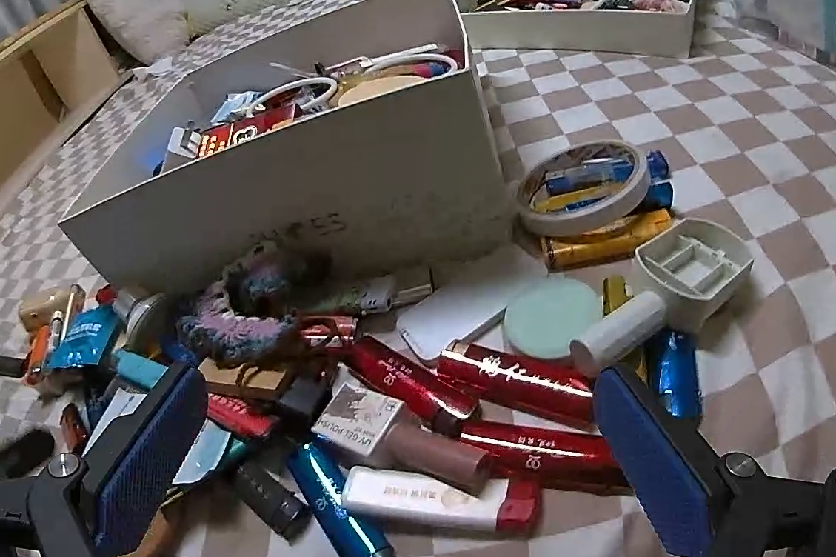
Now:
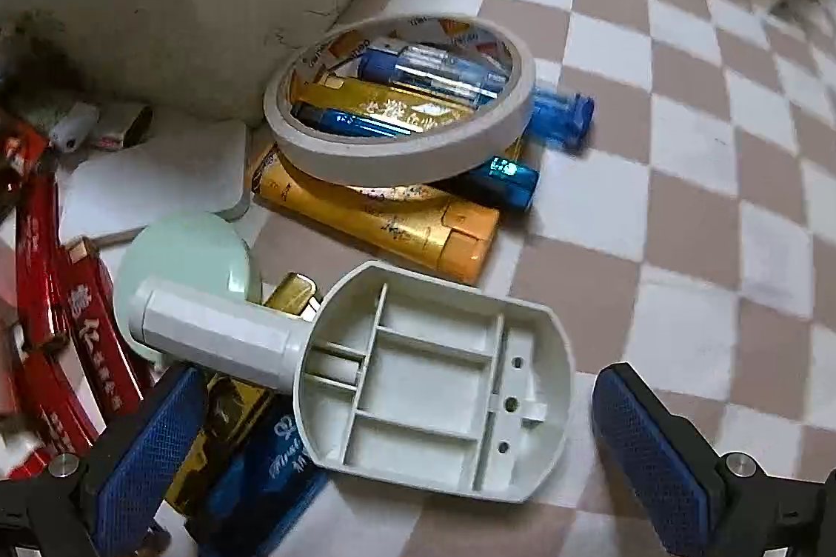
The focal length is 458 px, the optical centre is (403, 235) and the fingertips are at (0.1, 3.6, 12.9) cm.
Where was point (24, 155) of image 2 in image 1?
[333, 333]
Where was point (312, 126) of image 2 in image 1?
[567, 211]
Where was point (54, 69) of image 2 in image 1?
[326, 267]
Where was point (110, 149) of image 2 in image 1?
[421, 297]
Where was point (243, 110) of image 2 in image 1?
[508, 233]
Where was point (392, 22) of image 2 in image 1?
[540, 166]
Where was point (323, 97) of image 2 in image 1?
[552, 204]
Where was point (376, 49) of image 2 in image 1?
[550, 179]
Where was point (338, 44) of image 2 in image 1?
[527, 186]
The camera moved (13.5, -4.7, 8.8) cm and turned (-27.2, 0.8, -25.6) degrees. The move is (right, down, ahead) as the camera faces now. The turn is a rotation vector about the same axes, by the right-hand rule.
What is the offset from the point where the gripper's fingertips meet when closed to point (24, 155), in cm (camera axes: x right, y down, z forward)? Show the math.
Same point in image 1: (333, 333)
Lens distortion: too large to triangulate
Depth by eye ≈ 15.0 cm
Right of the camera ≈ -16.9 cm
Down from the camera ≈ -3.6 cm
From the fingertips = (right, down, depth) − fingertips = (-16.9, -3.6, 15.0) − (0.1, 3.6, 12.9) = (-17.0, -7.2, 2.1) cm
Between the fingers? no
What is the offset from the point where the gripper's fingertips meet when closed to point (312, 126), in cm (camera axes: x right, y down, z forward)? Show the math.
Same point in image 1: (567, 211)
Lens distortion: small
Corrected for the turn = (567, 211) rotated by (27.2, -0.8, 25.6) degrees = (622, 64)
Disparity in x = 622 − 312 = 310 px
Pixels from centre = 622 − 403 = 219 px
Depth = (focal length × move right − pixels from centre × move ahead) / disparity = (458 × 13.5 − 219 × 8.8) / 310 = (6183 − 1927.2) / 310 = 4255.8 / 310 = 13.7 cm
Right of the camera ≈ -2.8 cm
Down from the camera ≈ -3.4 cm
From the fingertips = (right, down, depth) − fingertips = (-2.8, -3.4, 13.7) − (0.1, 3.6, 12.9) = (-2.9, -7.0, 0.8) cm
Between the fingers? no
